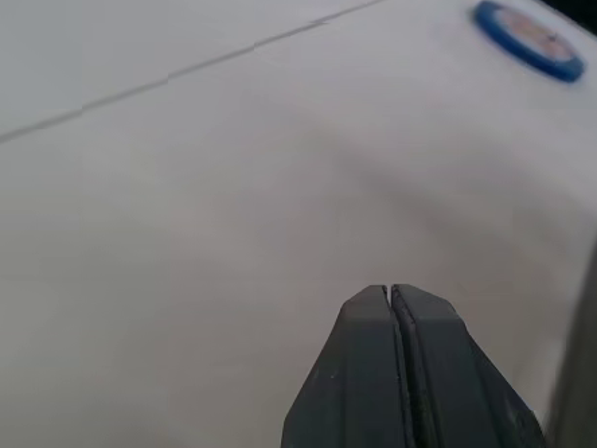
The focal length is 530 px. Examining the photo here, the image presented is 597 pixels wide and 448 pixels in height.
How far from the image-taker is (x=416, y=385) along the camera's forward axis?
0.064 meters

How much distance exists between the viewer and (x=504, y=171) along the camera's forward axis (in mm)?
265

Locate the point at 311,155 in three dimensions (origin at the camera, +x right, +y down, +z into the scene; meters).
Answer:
(0.005, -0.027, 0.213)

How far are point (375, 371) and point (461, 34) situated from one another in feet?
1.298

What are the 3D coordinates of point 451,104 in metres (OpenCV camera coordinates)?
(0.087, -0.068, 0.302)

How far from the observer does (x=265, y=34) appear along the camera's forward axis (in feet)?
0.904

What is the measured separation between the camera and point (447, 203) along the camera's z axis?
22.3 cm

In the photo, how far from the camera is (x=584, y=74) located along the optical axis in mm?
466

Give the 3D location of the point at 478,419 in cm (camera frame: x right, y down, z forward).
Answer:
(2.1, 2.3, 5.9)

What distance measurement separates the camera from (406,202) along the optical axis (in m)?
0.214

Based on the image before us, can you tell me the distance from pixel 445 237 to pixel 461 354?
0.144 metres

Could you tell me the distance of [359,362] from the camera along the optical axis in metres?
0.067

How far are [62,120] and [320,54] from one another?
0.148 m

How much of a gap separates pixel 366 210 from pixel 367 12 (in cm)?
21.0

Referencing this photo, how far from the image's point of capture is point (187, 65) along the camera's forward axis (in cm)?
22.6

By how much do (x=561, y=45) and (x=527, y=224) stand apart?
33.5cm

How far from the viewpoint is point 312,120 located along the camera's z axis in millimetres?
232
